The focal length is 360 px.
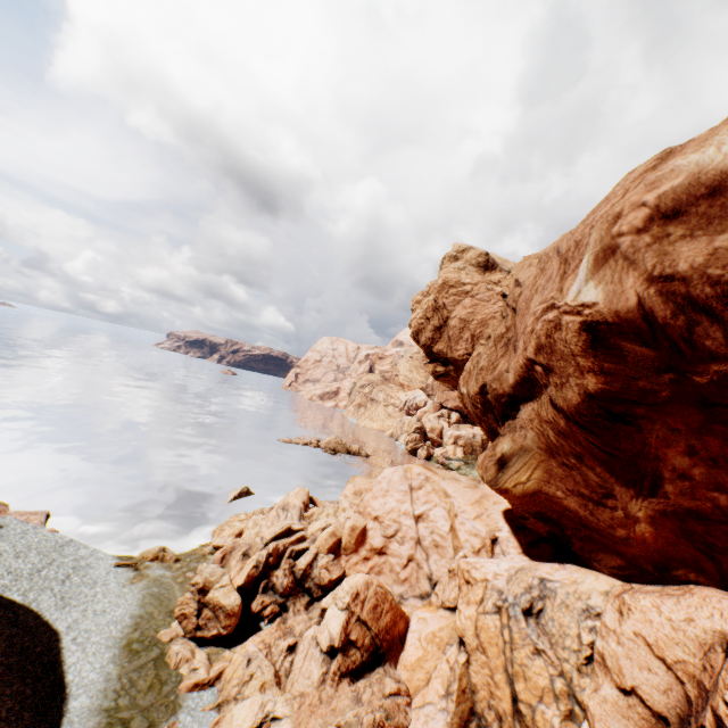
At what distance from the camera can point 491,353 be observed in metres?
19.3

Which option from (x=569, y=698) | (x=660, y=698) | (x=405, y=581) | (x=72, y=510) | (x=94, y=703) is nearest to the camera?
(x=660, y=698)

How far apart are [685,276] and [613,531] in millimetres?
8686

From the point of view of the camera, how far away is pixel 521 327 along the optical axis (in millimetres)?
14969

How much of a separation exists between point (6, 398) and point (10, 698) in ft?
191

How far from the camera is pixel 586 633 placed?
40.2 feet

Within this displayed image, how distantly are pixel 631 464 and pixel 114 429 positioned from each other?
59744 mm

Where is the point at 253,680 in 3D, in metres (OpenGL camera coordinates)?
(-4.92, -14.05, -16.14)

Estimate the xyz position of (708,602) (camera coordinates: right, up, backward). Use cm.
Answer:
(1001, -694, -1059)

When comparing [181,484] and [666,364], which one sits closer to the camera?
[666,364]

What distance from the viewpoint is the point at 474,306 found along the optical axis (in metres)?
48.9

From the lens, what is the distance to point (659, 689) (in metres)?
10.2

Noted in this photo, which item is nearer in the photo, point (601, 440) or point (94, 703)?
point (601, 440)

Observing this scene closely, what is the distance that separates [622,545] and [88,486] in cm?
4092

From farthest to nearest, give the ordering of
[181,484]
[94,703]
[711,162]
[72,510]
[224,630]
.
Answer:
[181,484] > [72,510] > [224,630] > [94,703] > [711,162]

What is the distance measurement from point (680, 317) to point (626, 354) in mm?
1599

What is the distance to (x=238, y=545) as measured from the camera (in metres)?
25.2

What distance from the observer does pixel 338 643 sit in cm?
1603

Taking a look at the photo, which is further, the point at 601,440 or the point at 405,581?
the point at 405,581

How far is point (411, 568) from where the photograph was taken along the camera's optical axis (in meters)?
21.5

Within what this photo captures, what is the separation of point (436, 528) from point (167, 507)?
2539 cm

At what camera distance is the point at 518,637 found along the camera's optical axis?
44.1 ft

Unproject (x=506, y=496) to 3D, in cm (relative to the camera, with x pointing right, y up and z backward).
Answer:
(634, -589, -1617)
